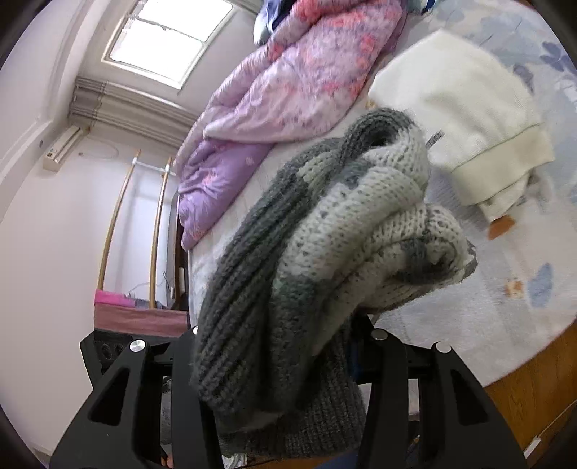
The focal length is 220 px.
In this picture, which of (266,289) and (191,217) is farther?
(191,217)

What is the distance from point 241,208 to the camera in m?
0.848

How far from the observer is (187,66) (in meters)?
2.116

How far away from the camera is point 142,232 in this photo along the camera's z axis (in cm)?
213.7

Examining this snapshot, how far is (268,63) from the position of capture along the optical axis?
732 mm

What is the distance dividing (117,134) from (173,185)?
1301 millimetres

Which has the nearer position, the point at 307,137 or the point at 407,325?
the point at 407,325

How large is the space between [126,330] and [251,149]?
1.630 meters

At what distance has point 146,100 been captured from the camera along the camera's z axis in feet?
6.907

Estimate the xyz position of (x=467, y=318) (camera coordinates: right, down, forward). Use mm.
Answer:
(291, 135, 256)

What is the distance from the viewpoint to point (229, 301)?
0.059 meters

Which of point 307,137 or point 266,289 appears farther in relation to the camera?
point 307,137

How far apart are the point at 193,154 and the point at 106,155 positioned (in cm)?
245.5

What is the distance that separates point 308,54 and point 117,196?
2701mm

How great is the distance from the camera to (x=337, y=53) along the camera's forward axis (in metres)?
0.470

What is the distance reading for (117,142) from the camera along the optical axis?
2.342 meters

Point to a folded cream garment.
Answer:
[465, 108]

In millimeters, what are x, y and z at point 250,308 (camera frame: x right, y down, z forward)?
(-11, 21, 60)
